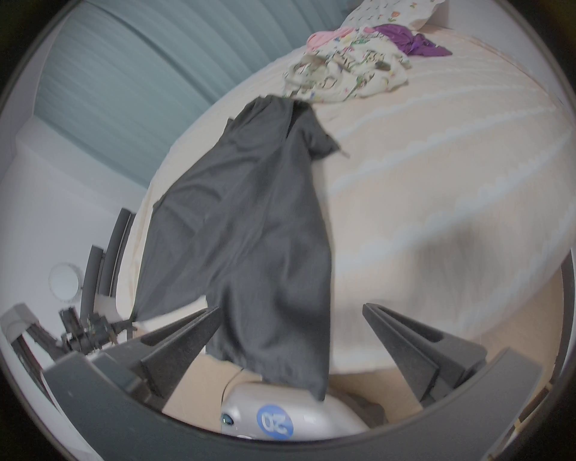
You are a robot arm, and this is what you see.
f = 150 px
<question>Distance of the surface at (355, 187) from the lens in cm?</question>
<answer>13.6</answer>
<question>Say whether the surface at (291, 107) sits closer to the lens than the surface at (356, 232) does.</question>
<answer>No</answer>
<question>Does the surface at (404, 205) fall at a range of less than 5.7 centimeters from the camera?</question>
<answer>No</answer>
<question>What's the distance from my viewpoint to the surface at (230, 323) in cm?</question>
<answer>14.1</answer>
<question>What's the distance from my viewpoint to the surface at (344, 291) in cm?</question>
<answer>11.0</answer>
